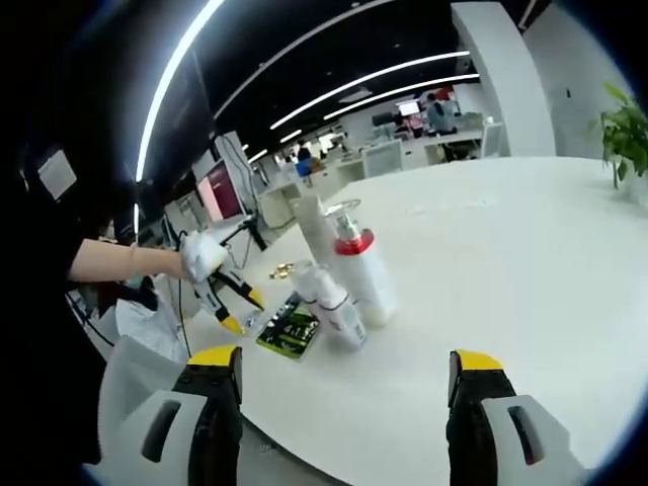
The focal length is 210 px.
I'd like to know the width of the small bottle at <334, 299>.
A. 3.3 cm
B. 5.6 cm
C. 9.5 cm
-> A.
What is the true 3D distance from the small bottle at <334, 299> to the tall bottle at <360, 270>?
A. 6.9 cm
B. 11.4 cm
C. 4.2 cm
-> C.
